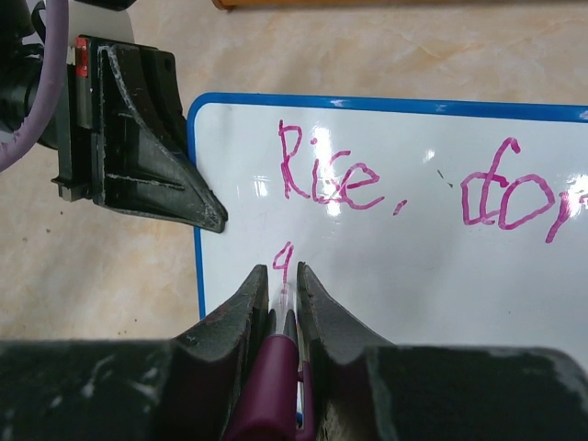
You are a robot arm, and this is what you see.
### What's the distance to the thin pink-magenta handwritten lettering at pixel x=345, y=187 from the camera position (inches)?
7.2

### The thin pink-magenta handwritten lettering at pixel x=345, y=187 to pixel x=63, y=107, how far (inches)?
6.6

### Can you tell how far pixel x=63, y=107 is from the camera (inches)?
8.1

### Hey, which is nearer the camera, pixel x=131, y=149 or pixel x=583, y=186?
pixel x=583, y=186

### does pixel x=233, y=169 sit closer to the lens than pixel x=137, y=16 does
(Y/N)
Y

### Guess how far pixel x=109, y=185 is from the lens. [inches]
9.0

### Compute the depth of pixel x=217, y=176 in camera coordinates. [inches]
8.8

